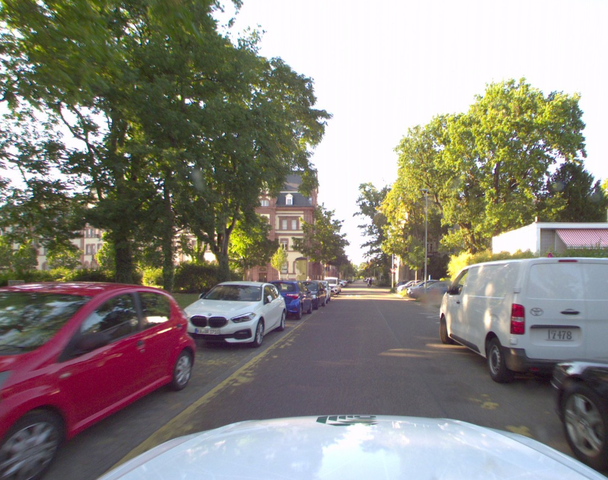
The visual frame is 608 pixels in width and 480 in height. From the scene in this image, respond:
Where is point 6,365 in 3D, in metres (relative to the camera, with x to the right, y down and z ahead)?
(-2.14, 0.92, 2.82)

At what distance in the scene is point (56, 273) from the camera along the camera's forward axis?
212ft

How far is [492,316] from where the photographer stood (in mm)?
5189

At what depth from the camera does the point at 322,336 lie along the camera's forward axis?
9819 mm

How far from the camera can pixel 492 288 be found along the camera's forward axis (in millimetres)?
5514

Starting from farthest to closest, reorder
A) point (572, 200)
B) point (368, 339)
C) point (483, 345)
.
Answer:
point (572, 200) > point (368, 339) > point (483, 345)

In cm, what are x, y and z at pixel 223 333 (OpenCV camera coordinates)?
(-164, 194, 765)

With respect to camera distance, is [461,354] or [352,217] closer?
[461,354]

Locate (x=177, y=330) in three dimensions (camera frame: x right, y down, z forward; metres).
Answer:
(-1.65, 1.20, 4.93)

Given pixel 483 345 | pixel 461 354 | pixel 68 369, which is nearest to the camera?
pixel 68 369

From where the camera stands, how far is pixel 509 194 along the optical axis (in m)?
40.0

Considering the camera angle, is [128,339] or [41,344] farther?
[128,339]

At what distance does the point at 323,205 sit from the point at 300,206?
119 ft

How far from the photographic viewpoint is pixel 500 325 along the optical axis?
16.3 ft

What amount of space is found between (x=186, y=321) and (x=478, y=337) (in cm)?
468

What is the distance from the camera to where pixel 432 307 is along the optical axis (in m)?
19.3

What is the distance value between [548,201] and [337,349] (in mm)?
38269

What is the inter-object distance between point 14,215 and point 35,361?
32.6 meters

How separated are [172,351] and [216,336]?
9.75 ft

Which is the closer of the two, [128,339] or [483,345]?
[128,339]

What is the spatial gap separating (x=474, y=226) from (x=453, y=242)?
5721 mm

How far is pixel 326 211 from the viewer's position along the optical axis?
113 feet

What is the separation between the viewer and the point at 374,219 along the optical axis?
65.7 meters
